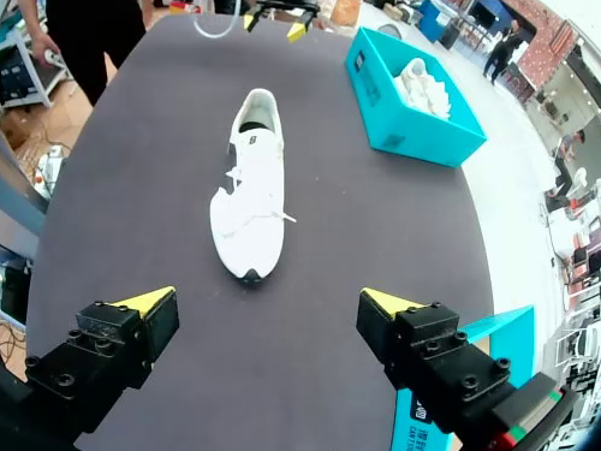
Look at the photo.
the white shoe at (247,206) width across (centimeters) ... 10.4
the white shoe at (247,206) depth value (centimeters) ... 33.2
